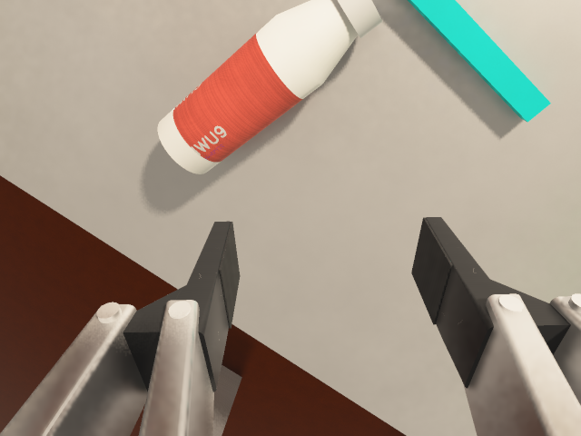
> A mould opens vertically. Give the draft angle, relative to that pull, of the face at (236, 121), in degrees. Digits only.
67
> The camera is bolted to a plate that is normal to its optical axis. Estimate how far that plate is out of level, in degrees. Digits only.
29
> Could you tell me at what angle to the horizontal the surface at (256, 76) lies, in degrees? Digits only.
7
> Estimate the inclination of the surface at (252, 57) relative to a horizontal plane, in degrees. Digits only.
32
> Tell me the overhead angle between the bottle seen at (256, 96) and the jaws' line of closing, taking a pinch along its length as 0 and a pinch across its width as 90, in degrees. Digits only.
36
